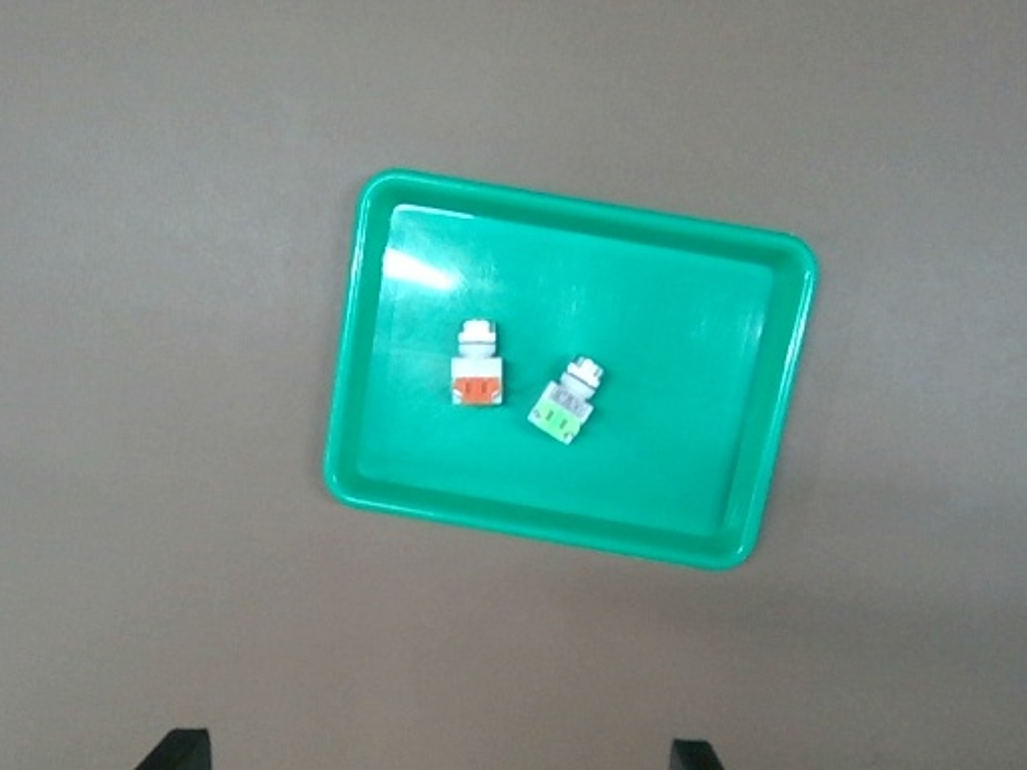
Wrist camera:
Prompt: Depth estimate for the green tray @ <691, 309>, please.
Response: 59.0 centimetres

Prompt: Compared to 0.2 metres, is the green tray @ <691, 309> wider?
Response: yep

